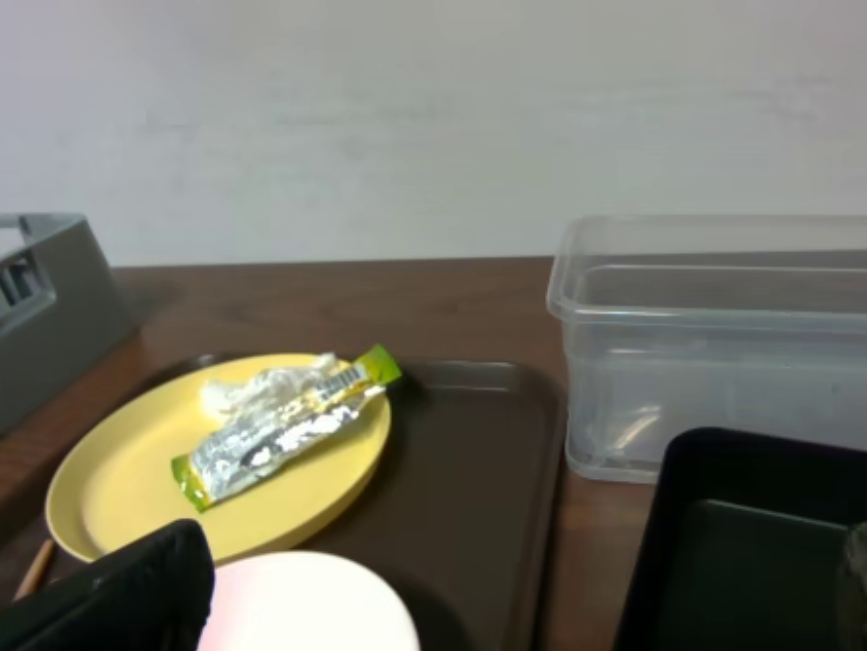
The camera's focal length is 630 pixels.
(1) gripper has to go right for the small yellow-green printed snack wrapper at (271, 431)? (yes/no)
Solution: No.
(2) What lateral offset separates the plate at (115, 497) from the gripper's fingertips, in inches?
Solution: 8.8 inches to the left.
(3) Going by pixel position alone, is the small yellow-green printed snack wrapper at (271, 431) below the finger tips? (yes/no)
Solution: No.
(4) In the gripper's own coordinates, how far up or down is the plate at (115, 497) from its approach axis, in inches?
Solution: 5.9 inches down.
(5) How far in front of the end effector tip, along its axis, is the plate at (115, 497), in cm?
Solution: 21.1 centimetres.
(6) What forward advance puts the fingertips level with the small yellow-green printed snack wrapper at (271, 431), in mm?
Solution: 230 millimetres.
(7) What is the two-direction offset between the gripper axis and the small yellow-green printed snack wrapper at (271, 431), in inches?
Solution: 5.4 inches to the left and 4.7 inches down.
